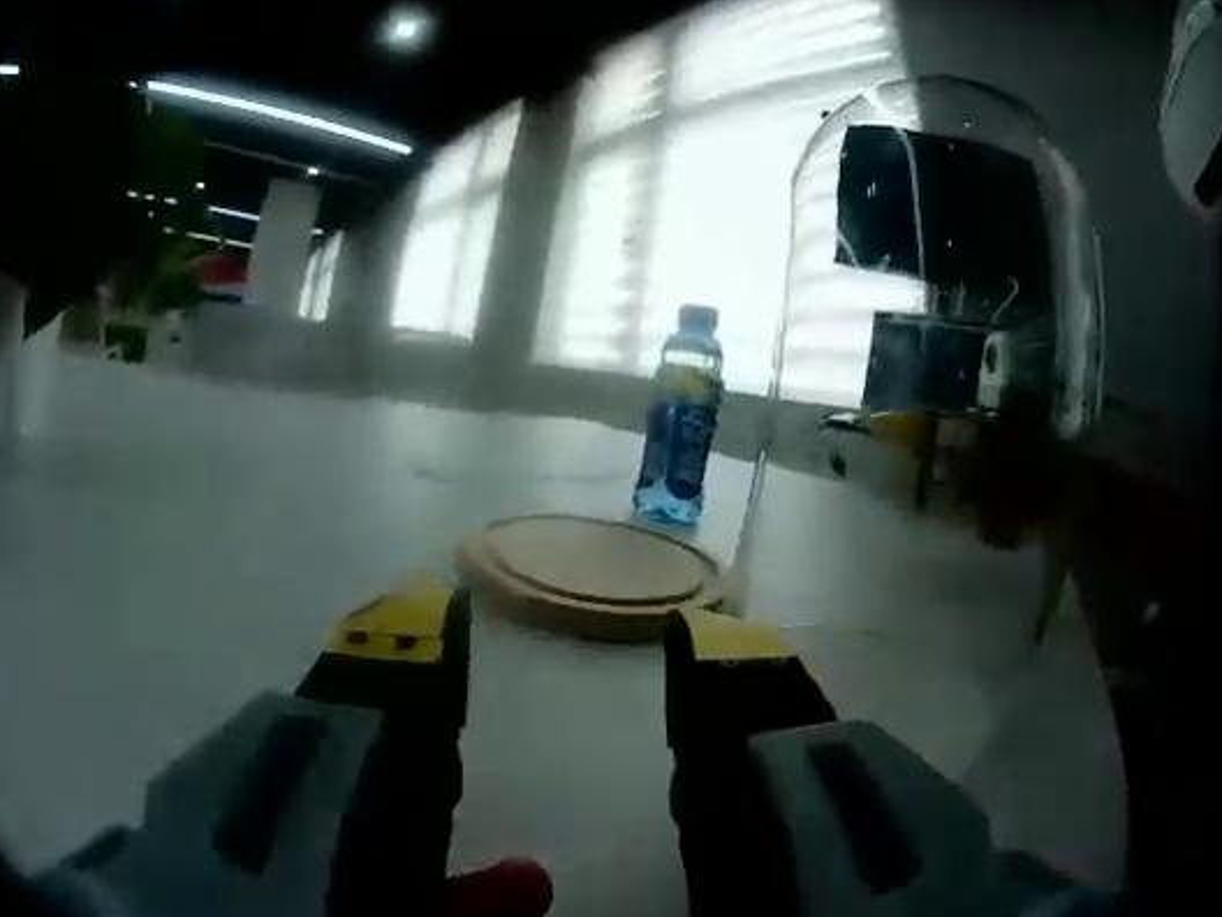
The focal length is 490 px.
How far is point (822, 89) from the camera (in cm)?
135.6
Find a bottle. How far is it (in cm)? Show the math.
Pixel: (690, 376)
Edges: (649, 408), (715, 419)
Size in pixels = √((715 − 649)² + (419 − 408)²) = 67 px
Actual size ≈ 6.6 cm
Depth = focal length × actual size ÷ size in pixels = 490 × 6.6 ÷ 67 = 48.3 cm
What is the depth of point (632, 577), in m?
0.28
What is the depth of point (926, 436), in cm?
30.5
